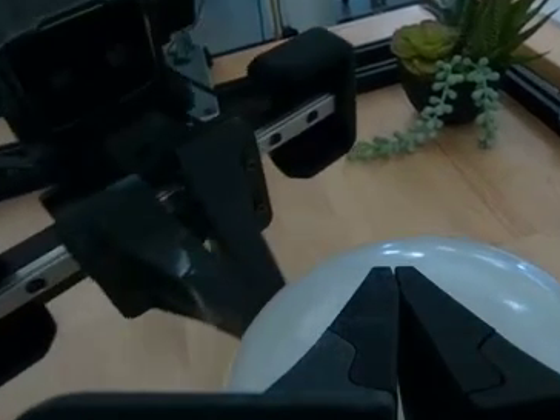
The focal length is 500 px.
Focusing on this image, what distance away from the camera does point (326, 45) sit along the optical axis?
0.662ft

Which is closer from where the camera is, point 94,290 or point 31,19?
point 31,19

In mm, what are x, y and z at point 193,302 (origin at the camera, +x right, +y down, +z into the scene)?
(-27, 29, 163)

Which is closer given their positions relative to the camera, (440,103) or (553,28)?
(440,103)

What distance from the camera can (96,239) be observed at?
0.17 metres

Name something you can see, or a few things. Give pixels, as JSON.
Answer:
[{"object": "globe", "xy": [494, 322]}]

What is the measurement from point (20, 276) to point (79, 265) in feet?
0.07

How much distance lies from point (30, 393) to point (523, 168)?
1.302ft

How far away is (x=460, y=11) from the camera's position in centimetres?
42.3

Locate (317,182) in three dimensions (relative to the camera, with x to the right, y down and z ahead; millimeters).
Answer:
(34, -24, 438)

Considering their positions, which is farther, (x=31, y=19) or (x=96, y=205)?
(x=96, y=205)

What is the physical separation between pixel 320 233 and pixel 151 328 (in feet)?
0.46

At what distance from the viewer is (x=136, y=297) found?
0.19 meters

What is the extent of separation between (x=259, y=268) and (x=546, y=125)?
14.66 inches

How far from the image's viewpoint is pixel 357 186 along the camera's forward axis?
423 mm

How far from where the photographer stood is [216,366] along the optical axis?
330mm

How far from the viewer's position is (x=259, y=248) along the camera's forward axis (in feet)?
0.56

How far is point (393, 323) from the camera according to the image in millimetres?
76
